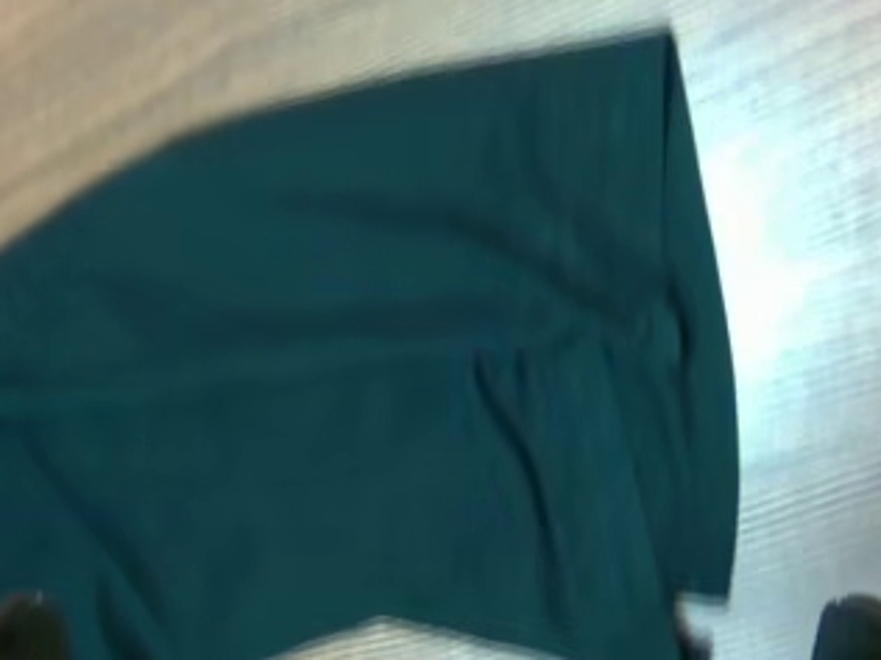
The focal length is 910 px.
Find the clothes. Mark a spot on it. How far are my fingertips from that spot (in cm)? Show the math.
Where the fingertips would meet: pixel (436, 642), depth ≈ 9.5 cm
Clothes: pixel (308, 357), depth ≈ 45.4 cm
Ahead = object depth - fingertip depth = 45.4 - 9.5 = 35.9 cm
Right of the fingertips ≈ -6.5 cm
Down from the fingertips ≈ -1.1 cm
Total distance = √(ahead² + right² + down²) = √(35.9² + (-6.5)² + (-1.1)²) = 36.5 cm
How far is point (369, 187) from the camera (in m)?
0.450
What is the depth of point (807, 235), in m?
0.386
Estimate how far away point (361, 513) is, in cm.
44.4
